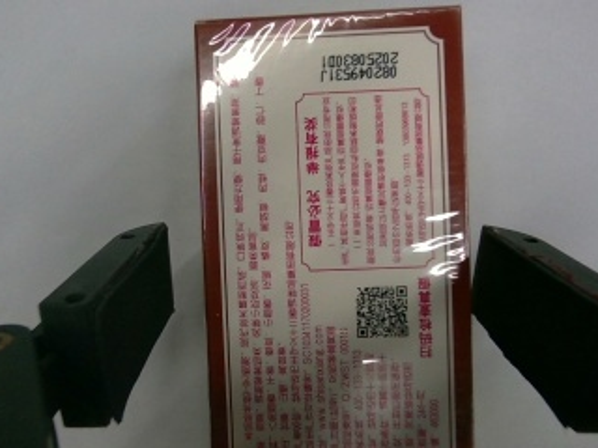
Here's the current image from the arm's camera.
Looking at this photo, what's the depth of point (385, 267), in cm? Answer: About 8.9 cm
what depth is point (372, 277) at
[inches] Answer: About 3.5 in
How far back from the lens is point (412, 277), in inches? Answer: About 3.5 in
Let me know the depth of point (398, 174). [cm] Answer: About 8.9 cm
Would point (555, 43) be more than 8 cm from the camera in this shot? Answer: Yep
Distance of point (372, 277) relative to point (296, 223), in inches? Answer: About 0.8 in
